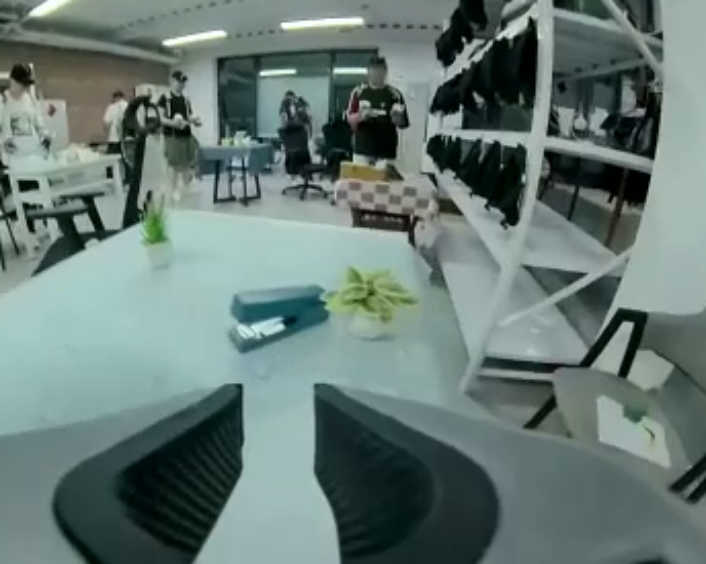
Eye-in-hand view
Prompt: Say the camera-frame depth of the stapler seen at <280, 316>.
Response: about 1.1 feet

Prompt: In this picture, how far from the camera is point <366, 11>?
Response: about 12.3 feet

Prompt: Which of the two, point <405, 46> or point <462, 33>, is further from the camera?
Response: point <405, 46>

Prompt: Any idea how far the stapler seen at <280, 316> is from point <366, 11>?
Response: about 17.6 feet

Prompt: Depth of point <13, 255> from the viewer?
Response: about 5.4 feet

